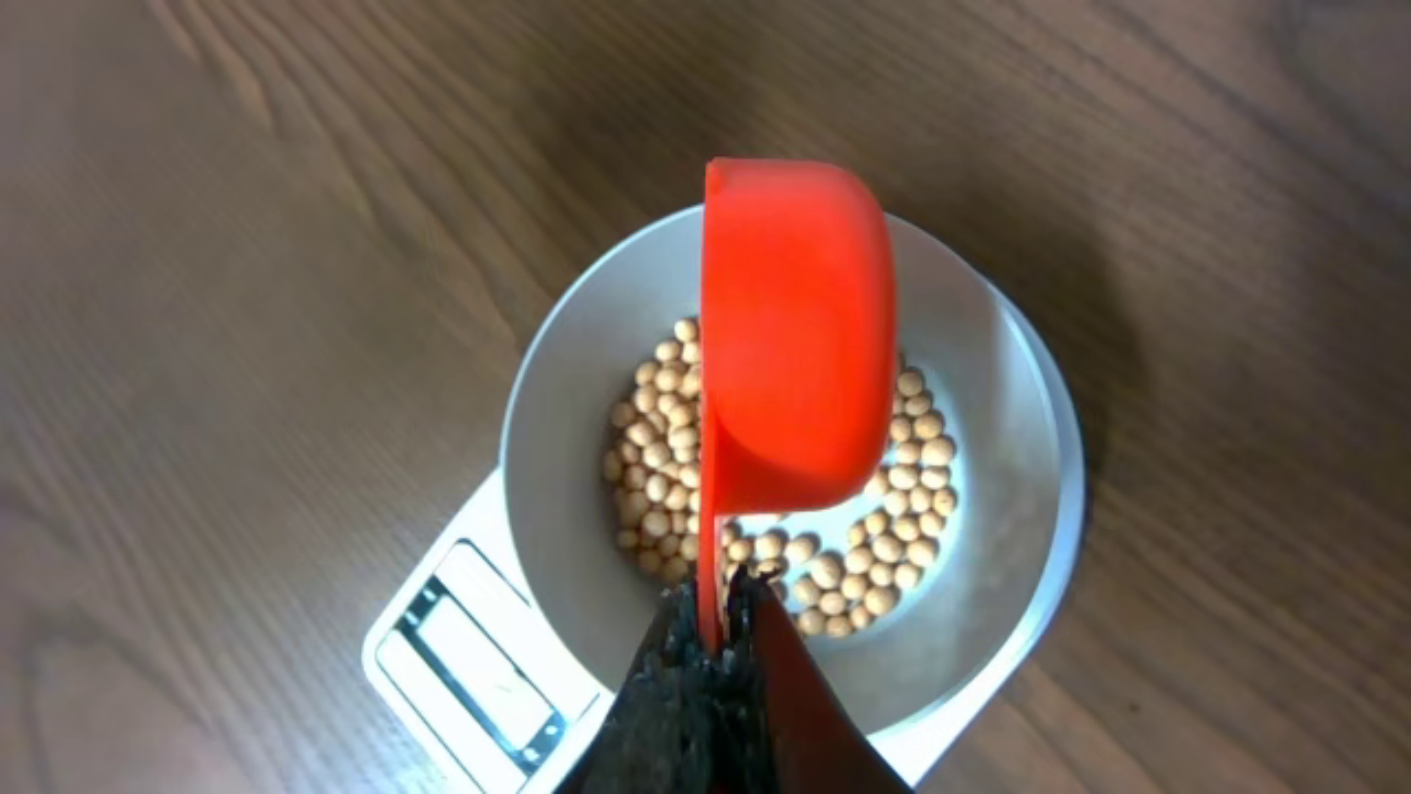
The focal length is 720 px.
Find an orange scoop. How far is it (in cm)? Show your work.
Pixel: (796, 256)
Endpoints: (702, 405), (889, 408)
Size in pixels = sqrt((889 - 702)**2 + (408 - 405)**2) = 187 px
Physical size ~ 2.9 cm
Depth = focal length * physical size / size in pixels = 720 * 2.9 / 187 = 11.2 cm
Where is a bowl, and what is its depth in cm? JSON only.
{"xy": [905, 662], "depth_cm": 15.5}
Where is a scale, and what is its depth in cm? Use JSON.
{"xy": [477, 676], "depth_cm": 22.5}
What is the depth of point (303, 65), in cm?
31.2
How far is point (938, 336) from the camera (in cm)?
17.1
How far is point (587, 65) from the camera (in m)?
0.280
